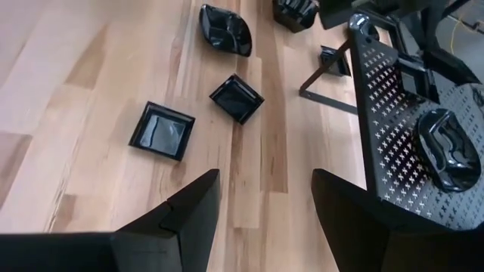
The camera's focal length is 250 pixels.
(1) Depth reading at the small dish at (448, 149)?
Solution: 250 millimetres
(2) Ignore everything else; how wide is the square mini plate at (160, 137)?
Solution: 61 millimetres
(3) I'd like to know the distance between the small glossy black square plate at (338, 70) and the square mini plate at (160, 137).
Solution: 358 millimetres
